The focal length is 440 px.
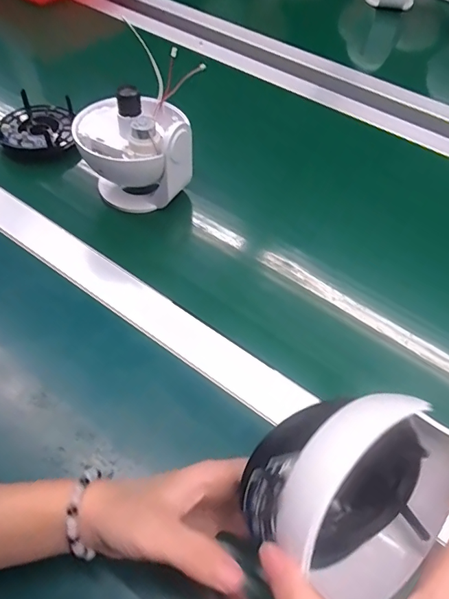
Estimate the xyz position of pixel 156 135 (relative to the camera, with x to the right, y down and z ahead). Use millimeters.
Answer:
(-65, -158, 426)

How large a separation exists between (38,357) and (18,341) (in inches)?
1.04

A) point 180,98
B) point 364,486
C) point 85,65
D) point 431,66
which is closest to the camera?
point 364,486

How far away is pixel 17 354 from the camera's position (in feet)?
1.243

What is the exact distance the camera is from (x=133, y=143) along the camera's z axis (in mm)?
423

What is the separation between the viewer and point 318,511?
0.190m

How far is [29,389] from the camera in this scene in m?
0.361

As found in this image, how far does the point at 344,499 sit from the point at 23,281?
328 millimetres

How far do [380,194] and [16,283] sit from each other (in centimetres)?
42.9

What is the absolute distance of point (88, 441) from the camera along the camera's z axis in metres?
0.338

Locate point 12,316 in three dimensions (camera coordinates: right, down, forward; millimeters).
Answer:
(-190, 15, 396)

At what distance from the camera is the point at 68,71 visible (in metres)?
1.002

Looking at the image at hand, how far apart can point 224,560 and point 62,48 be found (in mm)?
1032

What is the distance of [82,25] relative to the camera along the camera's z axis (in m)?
0.898

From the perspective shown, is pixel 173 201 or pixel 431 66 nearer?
pixel 173 201

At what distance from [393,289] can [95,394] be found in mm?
400

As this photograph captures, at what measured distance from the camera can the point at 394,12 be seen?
845 millimetres

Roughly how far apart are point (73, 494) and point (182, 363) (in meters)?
0.148

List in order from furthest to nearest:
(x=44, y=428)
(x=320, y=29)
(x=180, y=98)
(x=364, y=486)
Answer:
(x=320, y=29) → (x=180, y=98) → (x=44, y=428) → (x=364, y=486)

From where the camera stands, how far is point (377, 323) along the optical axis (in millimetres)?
421

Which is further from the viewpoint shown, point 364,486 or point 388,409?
point 364,486

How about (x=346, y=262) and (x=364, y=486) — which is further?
(x=346, y=262)

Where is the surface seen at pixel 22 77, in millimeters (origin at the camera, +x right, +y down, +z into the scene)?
(-428, -470, 940)
